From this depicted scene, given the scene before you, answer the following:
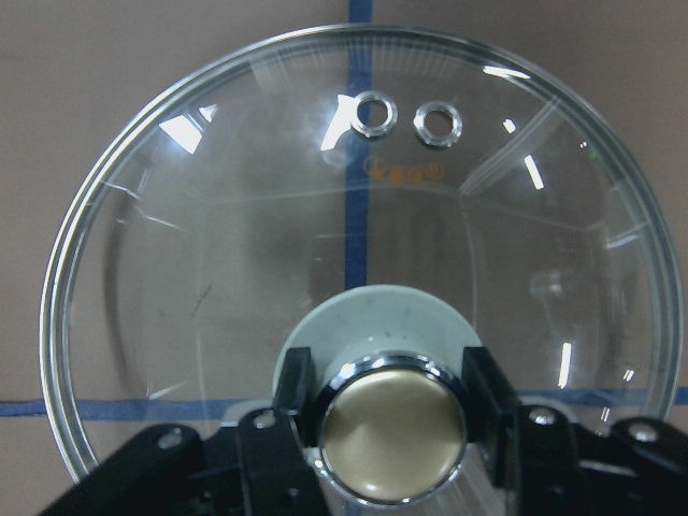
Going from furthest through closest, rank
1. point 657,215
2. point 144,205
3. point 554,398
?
1. point 554,398
2. point 144,205
3. point 657,215

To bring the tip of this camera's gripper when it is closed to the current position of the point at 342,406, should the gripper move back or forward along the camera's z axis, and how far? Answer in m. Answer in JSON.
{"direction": "back", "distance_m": 0.027}

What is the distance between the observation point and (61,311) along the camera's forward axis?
180 mm

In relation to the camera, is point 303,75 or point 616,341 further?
point 616,341

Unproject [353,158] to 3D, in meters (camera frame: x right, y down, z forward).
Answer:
(0.000, -0.042, 0.215)

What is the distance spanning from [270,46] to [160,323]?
0.127 m

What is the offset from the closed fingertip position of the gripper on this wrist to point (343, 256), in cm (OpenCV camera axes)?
(-1.6, -3.9, 7.4)

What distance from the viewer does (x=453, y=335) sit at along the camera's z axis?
162 millimetres

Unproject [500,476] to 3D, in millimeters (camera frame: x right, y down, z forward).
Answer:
(37, 55, 125)

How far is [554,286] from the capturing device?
22.7 centimetres

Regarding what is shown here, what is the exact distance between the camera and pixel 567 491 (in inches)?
3.14

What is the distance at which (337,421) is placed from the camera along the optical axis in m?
0.133

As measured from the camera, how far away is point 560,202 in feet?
0.711

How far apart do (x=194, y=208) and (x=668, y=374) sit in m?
0.204

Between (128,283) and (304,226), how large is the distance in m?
0.080

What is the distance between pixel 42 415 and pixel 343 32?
0.735 ft

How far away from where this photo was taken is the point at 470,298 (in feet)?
0.785

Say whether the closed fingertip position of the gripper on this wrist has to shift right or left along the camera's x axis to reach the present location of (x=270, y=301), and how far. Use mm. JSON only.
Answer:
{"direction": "left", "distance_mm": 50}

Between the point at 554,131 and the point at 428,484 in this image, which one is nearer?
the point at 428,484

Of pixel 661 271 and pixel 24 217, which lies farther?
pixel 24 217

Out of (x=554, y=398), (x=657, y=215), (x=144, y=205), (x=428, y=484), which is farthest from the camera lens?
(x=554, y=398)

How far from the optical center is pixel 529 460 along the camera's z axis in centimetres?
9.2

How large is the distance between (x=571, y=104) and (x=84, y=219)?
17.8 cm

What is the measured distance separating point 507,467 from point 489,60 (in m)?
0.137

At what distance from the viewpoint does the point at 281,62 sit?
0.627 feet

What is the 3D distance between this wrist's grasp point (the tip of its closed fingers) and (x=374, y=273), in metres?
0.084

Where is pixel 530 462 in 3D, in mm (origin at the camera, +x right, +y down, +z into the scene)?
(32, 38, 92)
